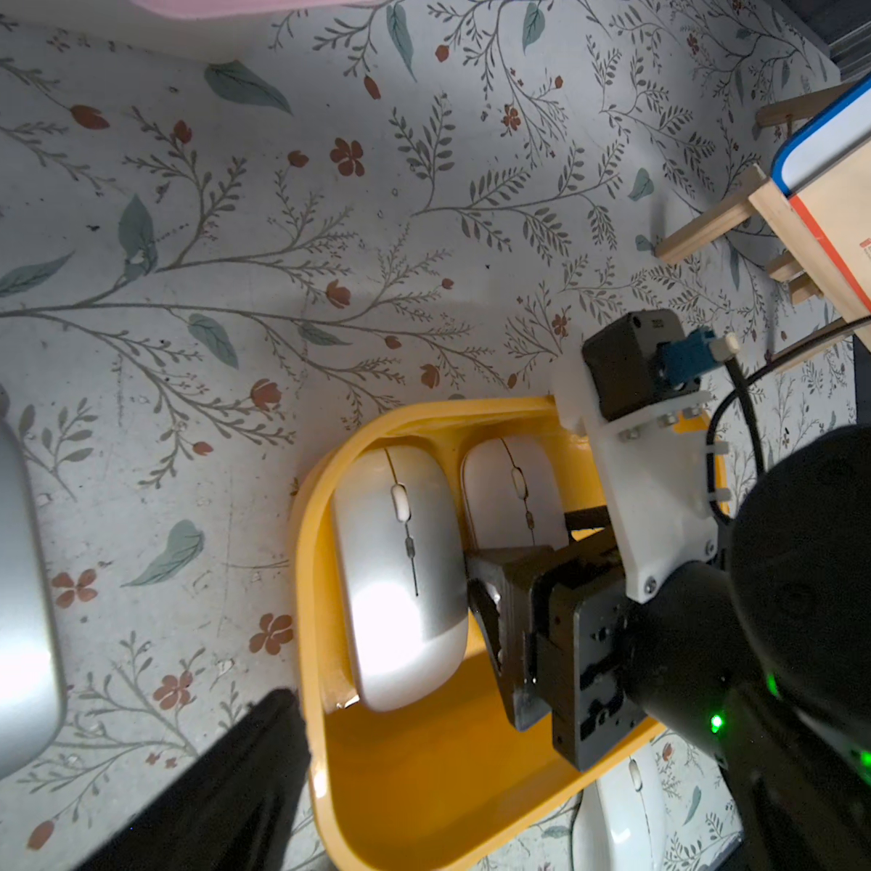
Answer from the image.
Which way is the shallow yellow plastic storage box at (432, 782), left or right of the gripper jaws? left
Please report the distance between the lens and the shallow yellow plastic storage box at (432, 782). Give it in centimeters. roughly 20.9 cm
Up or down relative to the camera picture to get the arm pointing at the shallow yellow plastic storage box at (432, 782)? down
